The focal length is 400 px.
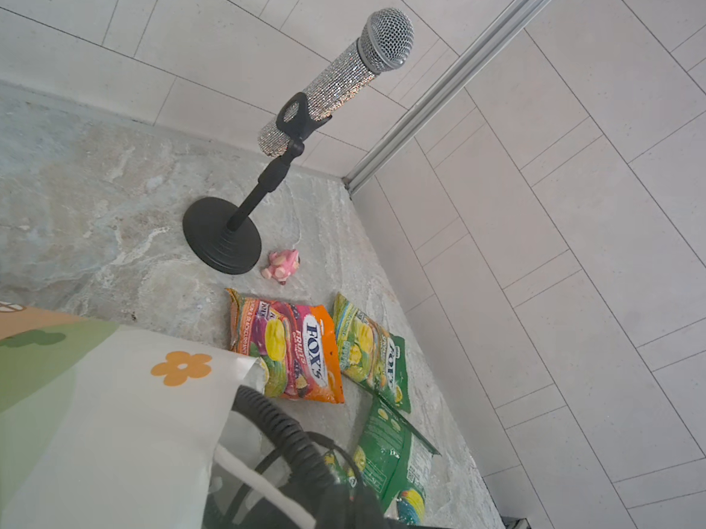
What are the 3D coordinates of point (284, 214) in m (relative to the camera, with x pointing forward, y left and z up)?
(0.695, 0.122, 0.079)

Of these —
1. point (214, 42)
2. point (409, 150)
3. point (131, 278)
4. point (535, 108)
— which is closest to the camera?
point (131, 278)

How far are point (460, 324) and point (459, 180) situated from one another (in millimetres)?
270

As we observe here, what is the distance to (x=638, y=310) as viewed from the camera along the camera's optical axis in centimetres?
63.4

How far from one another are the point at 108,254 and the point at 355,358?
0.341 metres

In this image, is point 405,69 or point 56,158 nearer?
point 56,158

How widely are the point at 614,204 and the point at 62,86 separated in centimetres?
81.0

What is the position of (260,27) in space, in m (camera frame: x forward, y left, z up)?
(0.566, 0.131, 0.309)

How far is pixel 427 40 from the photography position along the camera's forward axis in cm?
71.4

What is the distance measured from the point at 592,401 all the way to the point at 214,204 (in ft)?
2.193

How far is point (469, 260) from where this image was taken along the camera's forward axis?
2.627ft

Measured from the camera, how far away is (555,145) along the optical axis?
0.708 metres

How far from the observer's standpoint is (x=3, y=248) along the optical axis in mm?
367

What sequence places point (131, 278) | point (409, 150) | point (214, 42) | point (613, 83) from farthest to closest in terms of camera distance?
1. point (409, 150)
2. point (613, 83)
3. point (214, 42)
4. point (131, 278)

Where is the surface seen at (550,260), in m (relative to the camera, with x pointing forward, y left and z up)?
(0.712, -0.344, 0.005)

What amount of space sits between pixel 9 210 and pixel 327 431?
16.52 inches

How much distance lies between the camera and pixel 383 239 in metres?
0.926

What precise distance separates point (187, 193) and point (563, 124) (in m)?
0.622

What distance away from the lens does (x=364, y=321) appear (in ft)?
2.108

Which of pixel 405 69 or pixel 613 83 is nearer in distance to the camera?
pixel 613 83

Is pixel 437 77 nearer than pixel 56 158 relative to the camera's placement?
No

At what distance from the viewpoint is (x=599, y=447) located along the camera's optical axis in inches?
26.10

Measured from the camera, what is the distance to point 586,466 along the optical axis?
675 millimetres
